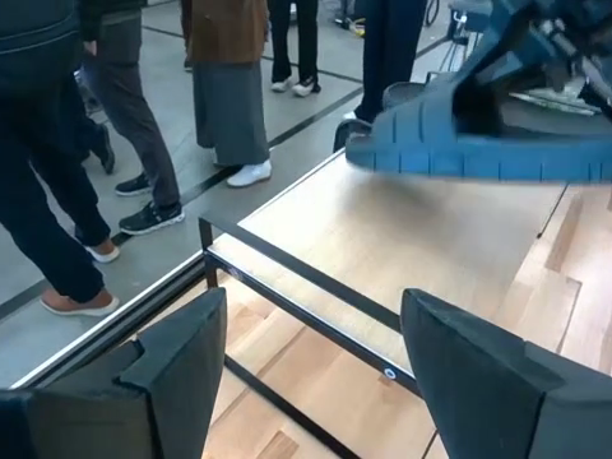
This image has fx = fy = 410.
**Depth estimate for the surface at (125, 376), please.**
Approx. 2.3 inches.

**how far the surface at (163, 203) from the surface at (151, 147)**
Approx. 9.9 inches.

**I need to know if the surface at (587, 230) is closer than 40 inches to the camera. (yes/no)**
Yes.

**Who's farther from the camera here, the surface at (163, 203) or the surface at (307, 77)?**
The surface at (307, 77).

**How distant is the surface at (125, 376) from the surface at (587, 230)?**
Approx. 22.6 inches.

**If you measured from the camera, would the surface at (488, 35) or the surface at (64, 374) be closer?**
The surface at (488, 35).

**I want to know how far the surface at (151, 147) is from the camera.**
Approx. 64.6 inches.

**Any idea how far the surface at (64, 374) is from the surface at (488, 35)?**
Approx. 17.9 inches.

